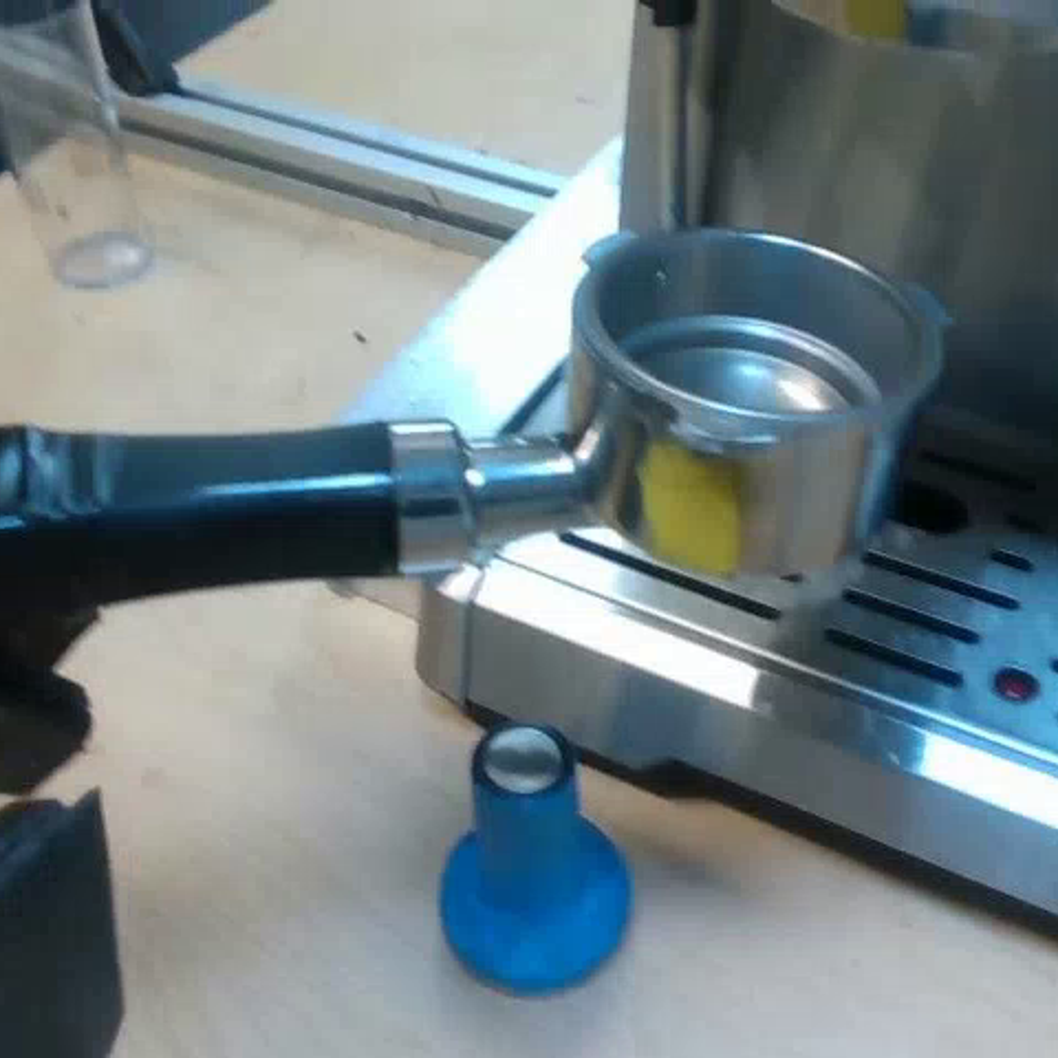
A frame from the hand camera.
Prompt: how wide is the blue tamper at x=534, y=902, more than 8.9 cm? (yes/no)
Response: no

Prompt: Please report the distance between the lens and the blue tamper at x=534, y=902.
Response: 0.335 m

